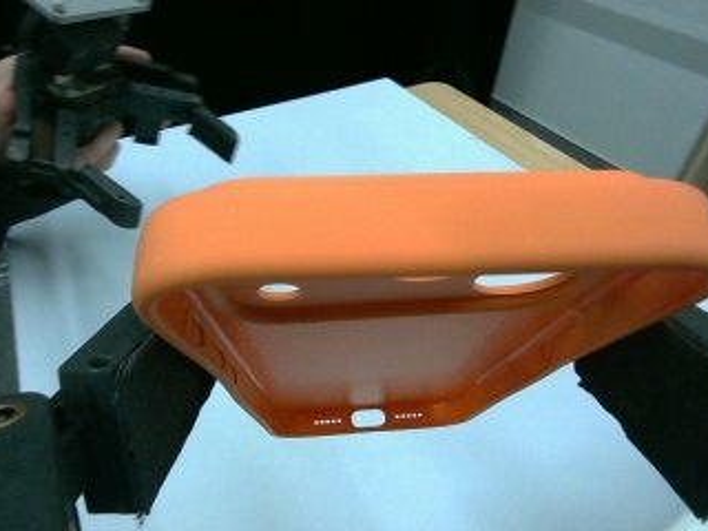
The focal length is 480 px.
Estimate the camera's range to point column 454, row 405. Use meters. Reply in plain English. The distance between the lens and point column 454, row 405 is 0.176 meters.
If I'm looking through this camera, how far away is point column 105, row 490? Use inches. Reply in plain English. The estimated depth of point column 105, row 490 from the camera is 2.7 inches.
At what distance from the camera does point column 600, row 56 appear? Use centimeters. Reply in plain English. Seen from the camera, point column 600, row 56 lies at a depth of 141.3 centimeters.
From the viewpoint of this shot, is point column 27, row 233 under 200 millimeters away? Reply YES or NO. NO.
